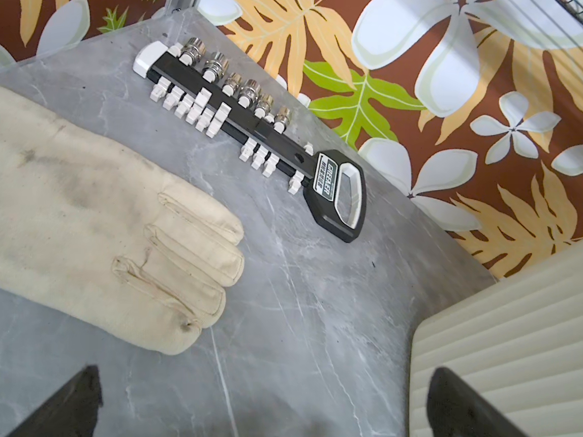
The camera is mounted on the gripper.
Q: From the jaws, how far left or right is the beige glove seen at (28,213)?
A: Left by 158 millimetres.
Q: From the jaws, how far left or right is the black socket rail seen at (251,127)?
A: Left by 8 millimetres.
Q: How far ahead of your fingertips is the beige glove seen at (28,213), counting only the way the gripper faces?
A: Approx. 146 millimetres.
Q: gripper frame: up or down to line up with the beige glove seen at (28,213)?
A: Down.
